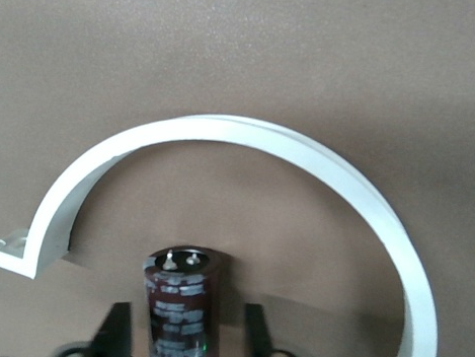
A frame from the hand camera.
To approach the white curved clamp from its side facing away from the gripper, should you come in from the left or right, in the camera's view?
left

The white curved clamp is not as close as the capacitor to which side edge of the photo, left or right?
right

